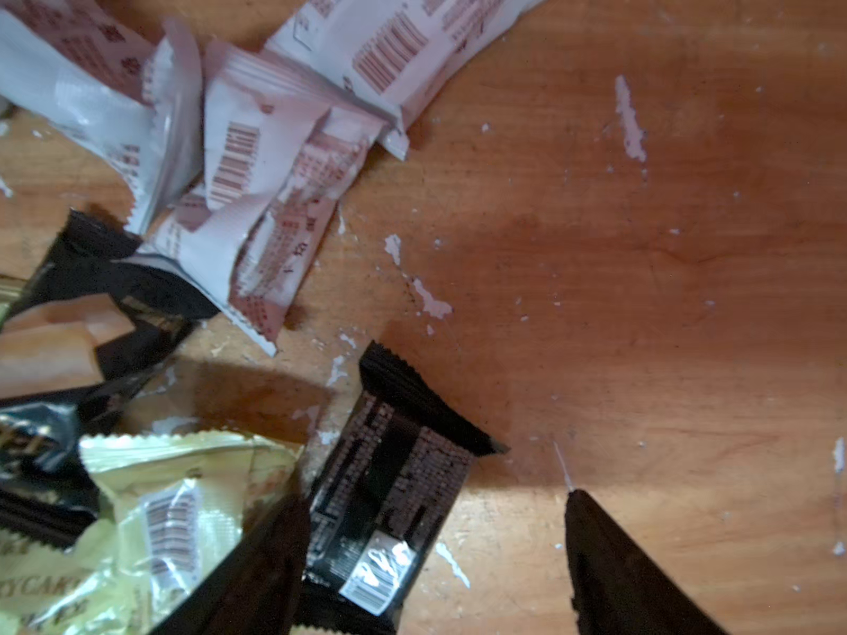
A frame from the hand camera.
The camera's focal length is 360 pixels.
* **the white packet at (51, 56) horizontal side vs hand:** left
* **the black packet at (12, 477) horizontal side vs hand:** left
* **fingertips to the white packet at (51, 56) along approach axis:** 3.7 cm
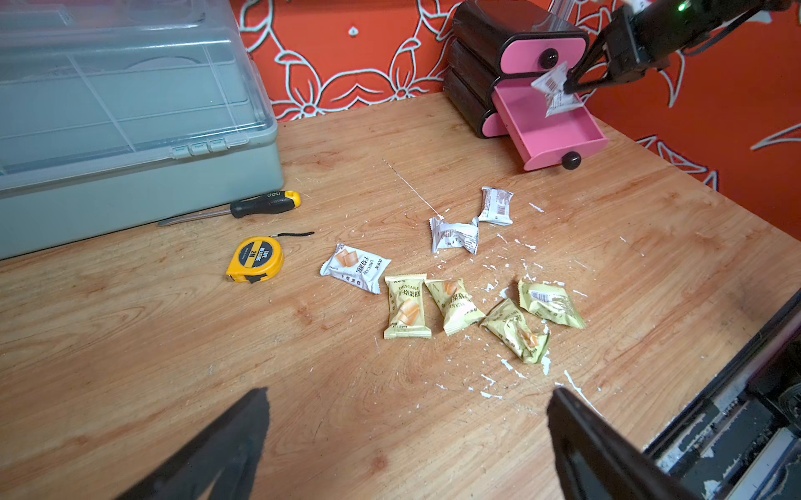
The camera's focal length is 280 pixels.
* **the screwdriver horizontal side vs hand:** left
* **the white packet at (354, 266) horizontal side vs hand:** left
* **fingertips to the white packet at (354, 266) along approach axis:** 25.2 cm
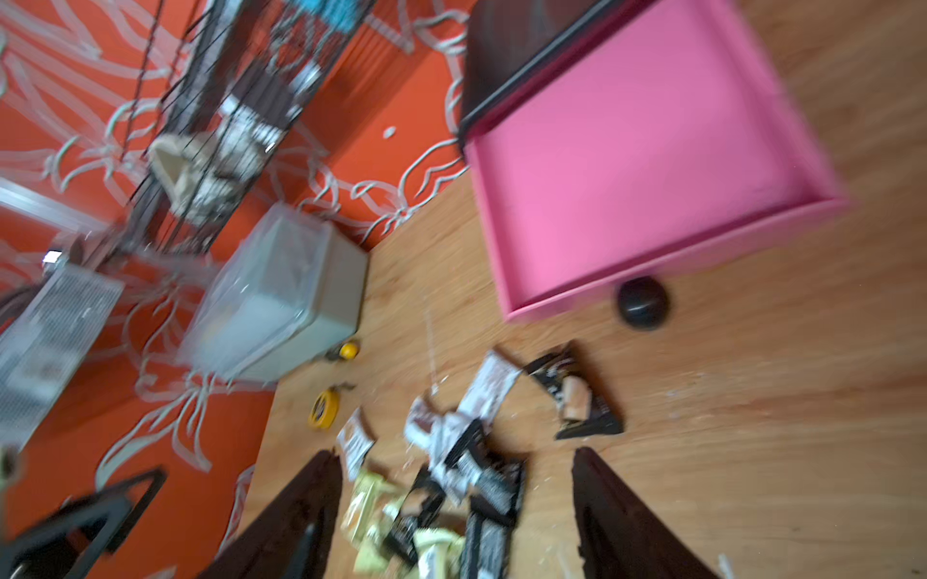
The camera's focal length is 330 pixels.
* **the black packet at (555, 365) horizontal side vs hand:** right
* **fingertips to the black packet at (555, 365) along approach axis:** 16.9 cm
